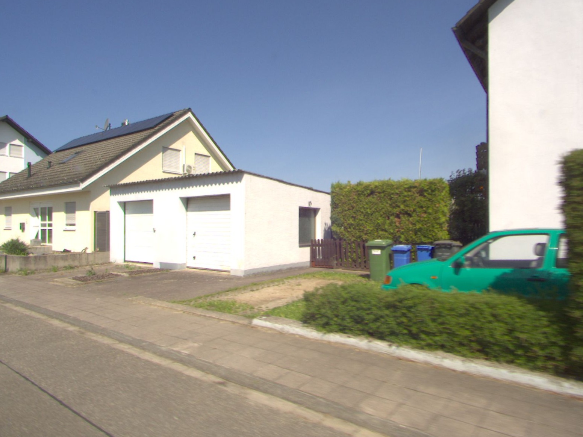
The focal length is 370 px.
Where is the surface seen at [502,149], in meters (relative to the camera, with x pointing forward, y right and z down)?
(8.93, 5.22, -1.63)

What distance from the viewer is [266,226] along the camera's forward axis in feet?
36.4

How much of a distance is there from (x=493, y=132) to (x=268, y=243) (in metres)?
6.74

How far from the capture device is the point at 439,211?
10.3 metres

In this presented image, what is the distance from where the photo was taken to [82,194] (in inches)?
676

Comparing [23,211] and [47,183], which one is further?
[23,211]

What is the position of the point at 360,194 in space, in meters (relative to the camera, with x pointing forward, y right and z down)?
(11.74, 2.21, -0.72)

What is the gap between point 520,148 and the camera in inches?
342

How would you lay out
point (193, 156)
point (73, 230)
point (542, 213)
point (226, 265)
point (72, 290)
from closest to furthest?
point (542, 213)
point (72, 290)
point (226, 265)
point (73, 230)
point (193, 156)

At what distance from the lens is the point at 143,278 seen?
1051 cm

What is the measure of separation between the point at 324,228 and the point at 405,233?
143 inches

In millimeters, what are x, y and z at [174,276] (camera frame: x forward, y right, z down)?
(10619, -3298, 1598)

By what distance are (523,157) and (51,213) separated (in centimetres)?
2106

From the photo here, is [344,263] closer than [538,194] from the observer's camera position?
No

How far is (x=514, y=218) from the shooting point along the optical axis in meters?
8.73

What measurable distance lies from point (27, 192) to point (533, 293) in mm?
22435

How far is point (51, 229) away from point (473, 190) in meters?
20.0

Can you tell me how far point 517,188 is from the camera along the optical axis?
28.6 feet

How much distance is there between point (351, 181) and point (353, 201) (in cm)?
80

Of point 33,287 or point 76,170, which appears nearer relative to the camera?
point 33,287

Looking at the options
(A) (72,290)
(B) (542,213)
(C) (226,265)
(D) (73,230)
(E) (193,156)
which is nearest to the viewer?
(B) (542,213)

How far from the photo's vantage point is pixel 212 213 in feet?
38.3

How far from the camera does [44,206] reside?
1991 centimetres
